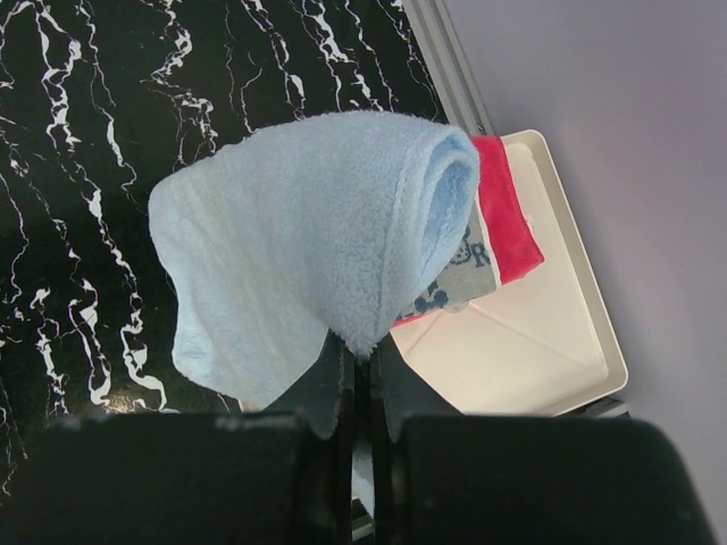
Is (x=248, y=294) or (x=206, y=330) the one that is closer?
(x=248, y=294)

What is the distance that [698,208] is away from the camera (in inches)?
13.72

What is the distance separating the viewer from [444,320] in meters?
0.467

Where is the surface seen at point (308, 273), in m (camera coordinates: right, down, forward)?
(-0.019, -0.001, 0.143)

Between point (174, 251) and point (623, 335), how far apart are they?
0.456 metres

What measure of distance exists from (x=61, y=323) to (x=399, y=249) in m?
0.433

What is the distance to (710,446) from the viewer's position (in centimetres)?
42.2

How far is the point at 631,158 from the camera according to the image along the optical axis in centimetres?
39.0

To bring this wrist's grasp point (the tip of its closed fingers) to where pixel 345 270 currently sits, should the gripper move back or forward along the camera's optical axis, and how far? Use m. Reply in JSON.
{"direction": "back", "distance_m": 0.023}

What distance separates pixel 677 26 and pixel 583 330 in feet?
0.953

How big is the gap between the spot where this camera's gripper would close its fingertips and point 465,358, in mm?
338

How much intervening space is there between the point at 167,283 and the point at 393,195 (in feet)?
1.263

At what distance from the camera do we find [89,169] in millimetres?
440

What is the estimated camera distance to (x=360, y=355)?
11.3 centimetres

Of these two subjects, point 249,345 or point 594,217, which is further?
point 594,217

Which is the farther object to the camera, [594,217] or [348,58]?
[348,58]

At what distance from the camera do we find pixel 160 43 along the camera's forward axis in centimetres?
46.4

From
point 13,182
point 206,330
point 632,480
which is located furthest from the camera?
point 13,182

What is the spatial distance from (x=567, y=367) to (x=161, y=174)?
0.471 metres

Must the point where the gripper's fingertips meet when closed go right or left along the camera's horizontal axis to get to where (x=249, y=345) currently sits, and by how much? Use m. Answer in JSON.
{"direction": "left", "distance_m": 0.057}

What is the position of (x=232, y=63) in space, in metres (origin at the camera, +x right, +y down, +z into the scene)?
(-0.146, -0.230, 0.474)

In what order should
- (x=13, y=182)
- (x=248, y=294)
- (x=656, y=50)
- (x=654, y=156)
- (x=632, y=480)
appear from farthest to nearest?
(x=13, y=182) > (x=654, y=156) > (x=656, y=50) > (x=248, y=294) > (x=632, y=480)

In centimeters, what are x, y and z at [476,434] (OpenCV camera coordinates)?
(0.8, 1.2, 3.3)

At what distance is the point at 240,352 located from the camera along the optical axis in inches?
8.97

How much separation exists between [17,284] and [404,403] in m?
0.481

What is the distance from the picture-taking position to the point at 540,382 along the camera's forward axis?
47.1cm

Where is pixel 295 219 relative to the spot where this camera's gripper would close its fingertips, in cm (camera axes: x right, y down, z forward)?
(-2.3, -3.9, 0.2)
